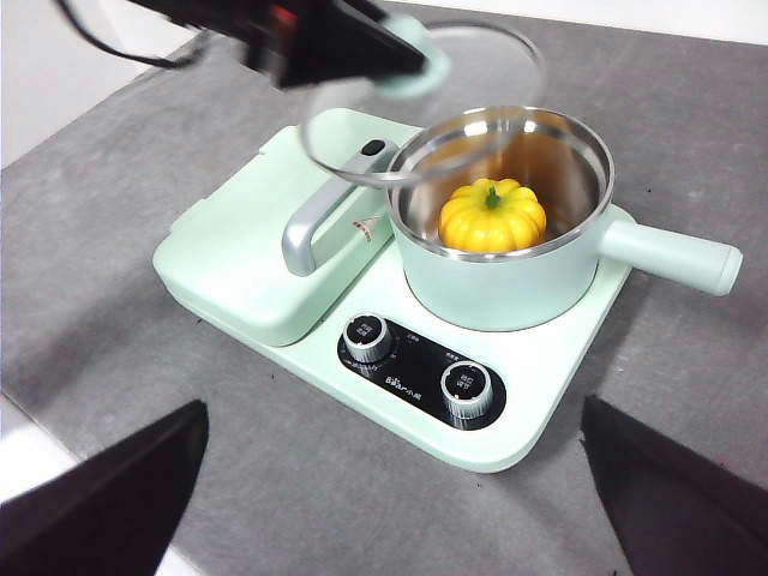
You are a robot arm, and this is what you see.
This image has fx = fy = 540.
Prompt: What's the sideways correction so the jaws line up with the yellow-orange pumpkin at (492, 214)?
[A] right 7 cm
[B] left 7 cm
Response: [A] right 7 cm

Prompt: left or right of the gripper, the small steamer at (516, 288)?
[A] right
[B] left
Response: [A] right

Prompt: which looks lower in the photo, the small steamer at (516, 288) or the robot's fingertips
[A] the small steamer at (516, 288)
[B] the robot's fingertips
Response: [B] the robot's fingertips

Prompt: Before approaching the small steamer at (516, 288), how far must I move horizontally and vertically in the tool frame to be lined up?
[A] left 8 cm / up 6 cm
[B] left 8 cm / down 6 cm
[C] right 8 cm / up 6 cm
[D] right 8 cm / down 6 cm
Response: [D] right 8 cm / down 6 cm

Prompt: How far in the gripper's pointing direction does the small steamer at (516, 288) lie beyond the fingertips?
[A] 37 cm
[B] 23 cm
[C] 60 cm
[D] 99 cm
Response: [B] 23 cm

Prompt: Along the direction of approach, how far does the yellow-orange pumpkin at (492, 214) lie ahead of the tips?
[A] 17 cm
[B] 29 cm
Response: [B] 29 cm

